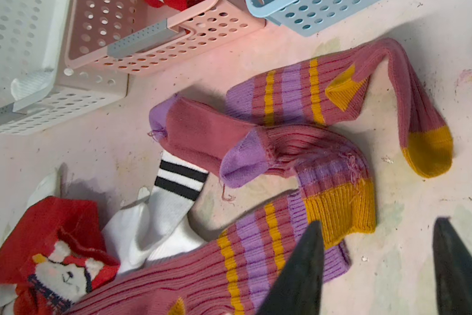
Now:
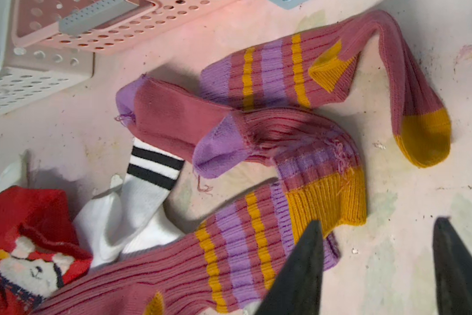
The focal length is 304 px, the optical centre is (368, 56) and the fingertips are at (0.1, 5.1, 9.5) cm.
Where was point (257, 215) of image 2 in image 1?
[275, 224]
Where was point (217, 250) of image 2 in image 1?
[237, 257]
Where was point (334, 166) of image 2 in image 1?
[347, 176]
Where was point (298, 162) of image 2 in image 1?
[315, 172]
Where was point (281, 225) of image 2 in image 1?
[297, 234]
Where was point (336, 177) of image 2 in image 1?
[348, 186]
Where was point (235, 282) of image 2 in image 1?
[253, 288]
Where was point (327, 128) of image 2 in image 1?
[340, 143]
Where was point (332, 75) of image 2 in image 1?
[345, 95]
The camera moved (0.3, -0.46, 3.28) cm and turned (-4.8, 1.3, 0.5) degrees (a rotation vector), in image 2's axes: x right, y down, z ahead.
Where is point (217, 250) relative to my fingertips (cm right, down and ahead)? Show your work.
Match in image 1: (237, 257)
Lens distortion: small
Corrected for the turn = (237, 257) rotated by (4.8, -1.3, -0.5) degrees = (237, 225)
Shift in y = 225 - 250 = -25 px
Pixels from centre = 225 - 56 = 169 px
Depth = (focal length × move down - pixels from centre × move ahead) / shift = (304 × (-0.46) - 169 × 3.28) / (-25) = (-139.84 - 554.32) / (-25) = -694.16 / (-25) = 27.8 cm
Right of the camera ≈ -13.9 cm
Down from the camera ≈ 16.5 cm
Offset = (right, down, depth) - fingertips = (-13.9, 16.5, 27.8) - (0.1, 5.1, 9.5) = (-14.0, 11.4, 18.3) cm
Between the fingers? no
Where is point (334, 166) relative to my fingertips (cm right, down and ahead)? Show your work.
Match in image 1: (347, 176)
Lens distortion: small, but non-square pixels can throw off triangulation
Estimated depth ≈ 22.9 cm
Right of the camera ≈ -2.6 cm
Down from the camera ≈ 7.7 cm
Offset = (right, down, depth) - fingertips = (-2.6, 7.7, 22.9) - (0.1, 5.1, 9.5) = (-2.7, 2.6, 13.4) cm
Between the fingers? no
